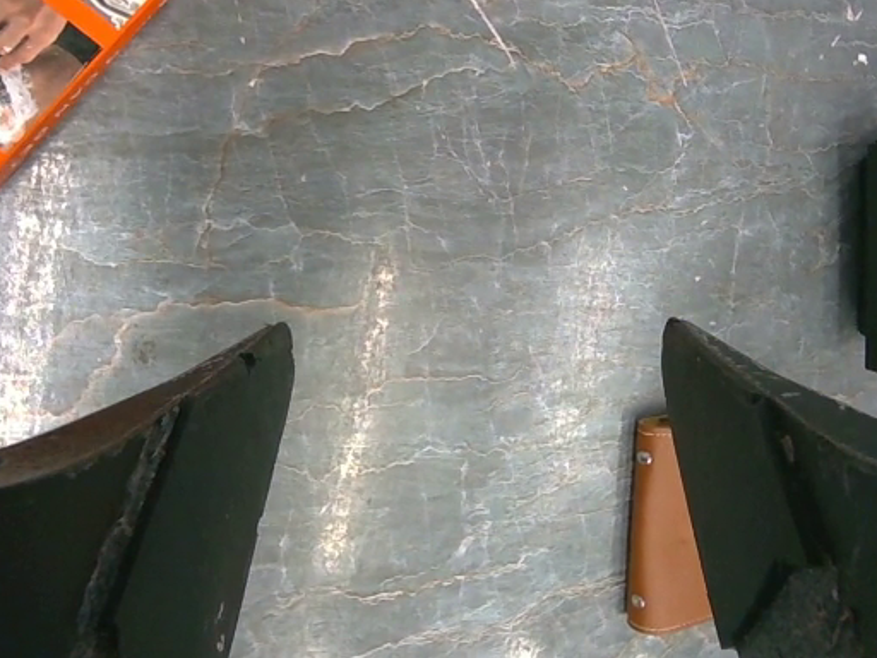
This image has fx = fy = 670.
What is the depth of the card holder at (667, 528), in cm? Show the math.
True span ≈ 10.0 cm
Opposite edges: (635, 434), (672, 631)
Span in pixels = √((672 − 635)² + (631 − 434)²) = 200 px
Distance from the camera = focal length × true span ÷ span in pixels = 670 × 10.0 ÷ 200 = 33.5 cm
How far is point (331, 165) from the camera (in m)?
0.248
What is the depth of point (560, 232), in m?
0.292
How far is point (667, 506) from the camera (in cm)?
31.8
